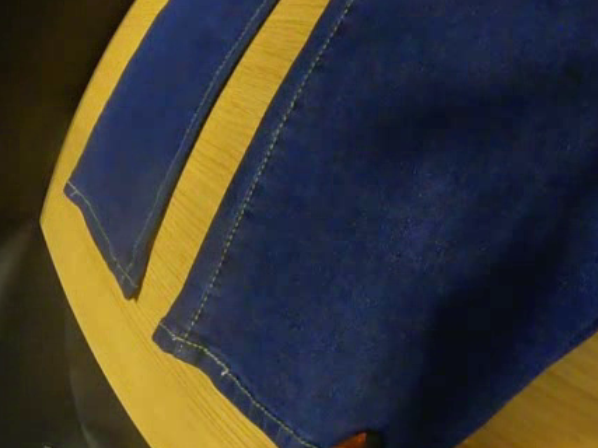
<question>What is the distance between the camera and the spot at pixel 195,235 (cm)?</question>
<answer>27.0</answer>
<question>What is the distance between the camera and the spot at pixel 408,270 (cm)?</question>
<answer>16.0</answer>
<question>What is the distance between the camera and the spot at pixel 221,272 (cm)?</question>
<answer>24.2</answer>
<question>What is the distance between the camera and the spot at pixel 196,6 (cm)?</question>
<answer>33.4</answer>
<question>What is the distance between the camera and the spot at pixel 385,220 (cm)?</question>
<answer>17.1</answer>
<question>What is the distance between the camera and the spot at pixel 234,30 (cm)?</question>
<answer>28.9</answer>
